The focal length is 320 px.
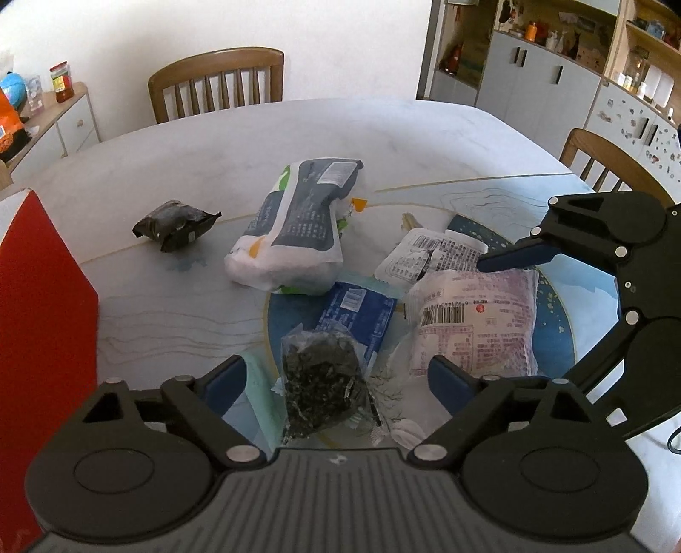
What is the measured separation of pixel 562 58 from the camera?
125.0 centimetres

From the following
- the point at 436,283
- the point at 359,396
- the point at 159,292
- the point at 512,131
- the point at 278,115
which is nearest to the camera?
the point at 359,396

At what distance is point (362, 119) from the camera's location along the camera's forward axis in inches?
17.20

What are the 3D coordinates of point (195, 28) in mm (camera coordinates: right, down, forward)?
(-451, -813, 695)

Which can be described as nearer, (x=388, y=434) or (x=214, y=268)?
(x=388, y=434)

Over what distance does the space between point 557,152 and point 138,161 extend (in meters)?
2.25

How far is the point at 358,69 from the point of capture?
1.02 m

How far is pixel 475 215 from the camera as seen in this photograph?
30.1cm

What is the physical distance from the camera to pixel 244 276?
0.21m

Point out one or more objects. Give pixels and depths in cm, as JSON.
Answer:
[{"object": "blue packet", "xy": [357, 310], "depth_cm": 19.8}, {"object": "big white-and-grey bag", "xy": [298, 229], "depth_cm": 18.9}, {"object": "white printed packet", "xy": [430, 255], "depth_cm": 23.3}, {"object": "marble table", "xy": [178, 306], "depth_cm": 20.8}, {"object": "small black packet", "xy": [174, 220], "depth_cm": 21.8}]

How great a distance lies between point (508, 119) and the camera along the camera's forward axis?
1.89 meters

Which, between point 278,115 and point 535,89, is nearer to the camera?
point 278,115

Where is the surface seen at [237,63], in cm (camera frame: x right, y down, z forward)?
(-31.7, -70.1, 80.1)

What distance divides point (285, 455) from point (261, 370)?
12.8 centimetres

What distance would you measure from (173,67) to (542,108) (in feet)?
7.02

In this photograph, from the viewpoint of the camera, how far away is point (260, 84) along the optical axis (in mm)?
919

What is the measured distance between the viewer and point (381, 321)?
19.6cm

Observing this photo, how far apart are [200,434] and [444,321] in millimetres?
145
